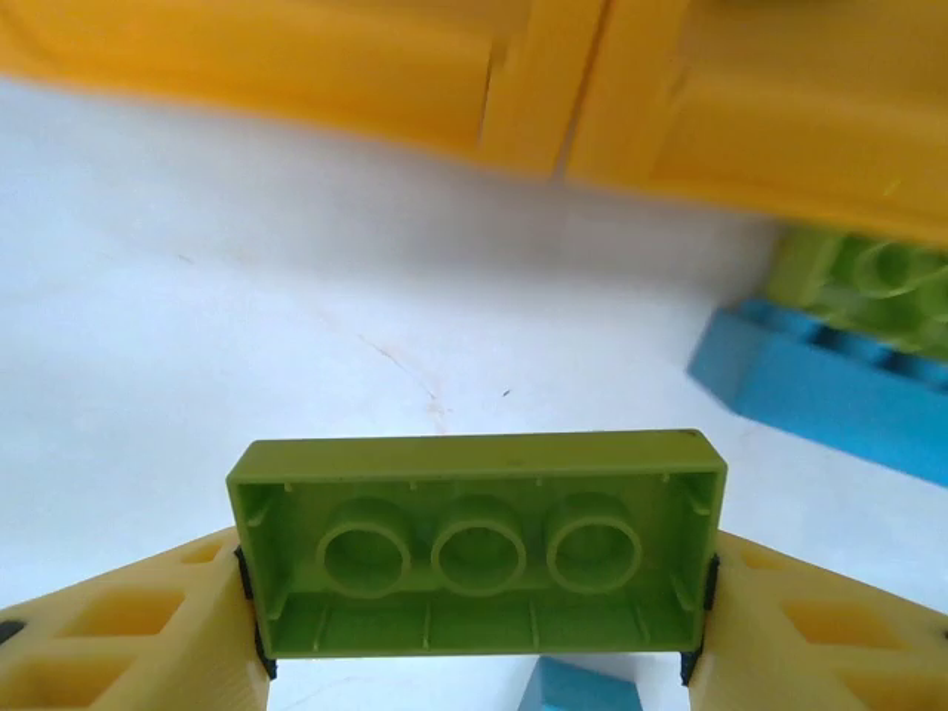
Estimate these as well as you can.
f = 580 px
(1) If the arm carries something sideways from the blue lego at pixel <830, 391> to the lime green lego at pixel <477, 519>, which direction does it move across the picture, right or left? Answer in JSON.
Solution: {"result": "left"}
(2) From the camera's viewpoint, would 'go right of the blue lego at pixel <830, 391>' be a good hint for finding the lime green lego at pixel <477, 519>? Answer in JSON.
Solution: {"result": "no"}
(3) Suppose a cable pulls the blue lego at pixel <830, 391> and the lime green lego at pixel <477, 519> toward the lens at the same speed. Does the lime green lego at pixel <477, 519> arrive first? Answer in JSON.
Solution: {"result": "yes"}
(4) Would the blue lego at pixel <830, 391> need a longer hook than the lime green lego at pixel <477, 519> to pull it in to the camera? Answer in JSON.
Solution: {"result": "yes"}
